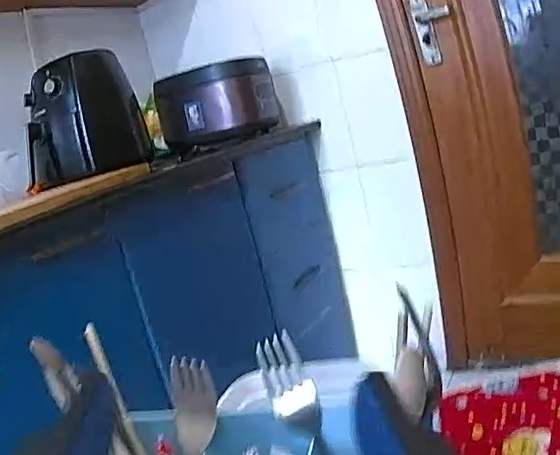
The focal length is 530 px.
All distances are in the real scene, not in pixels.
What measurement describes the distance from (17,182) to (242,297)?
63.6 centimetres

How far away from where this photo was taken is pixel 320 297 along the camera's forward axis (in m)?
1.47

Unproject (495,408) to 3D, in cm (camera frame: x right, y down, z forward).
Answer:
(18.3, 14.9, 40.2)

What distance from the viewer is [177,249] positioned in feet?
3.24

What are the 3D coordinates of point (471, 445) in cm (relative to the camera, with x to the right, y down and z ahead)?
(15.5, 17.0, 37.7)

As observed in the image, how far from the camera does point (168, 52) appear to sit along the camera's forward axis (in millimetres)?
1646

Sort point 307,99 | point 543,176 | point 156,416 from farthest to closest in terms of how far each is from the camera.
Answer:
point 307,99
point 543,176
point 156,416

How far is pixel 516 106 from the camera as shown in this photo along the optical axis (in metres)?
1.21

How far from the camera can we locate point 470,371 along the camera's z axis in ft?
4.83

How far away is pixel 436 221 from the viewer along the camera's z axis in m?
1.40

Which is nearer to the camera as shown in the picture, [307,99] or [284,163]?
[284,163]

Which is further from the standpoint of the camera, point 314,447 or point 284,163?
point 284,163

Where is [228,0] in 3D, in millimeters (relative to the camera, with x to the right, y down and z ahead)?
(-143, -684, 1490)

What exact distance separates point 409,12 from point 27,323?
1134 mm

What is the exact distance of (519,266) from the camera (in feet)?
4.35

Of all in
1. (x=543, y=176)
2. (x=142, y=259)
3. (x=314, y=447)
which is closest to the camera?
(x=314, y=447)

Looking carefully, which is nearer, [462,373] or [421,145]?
[421,145]

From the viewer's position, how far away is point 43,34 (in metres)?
1.31

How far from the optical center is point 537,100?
1185mm

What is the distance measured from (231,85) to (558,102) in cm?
81.4

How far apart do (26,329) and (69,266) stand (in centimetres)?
12.4

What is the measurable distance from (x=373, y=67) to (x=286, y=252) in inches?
21.36

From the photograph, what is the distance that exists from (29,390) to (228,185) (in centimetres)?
62.0
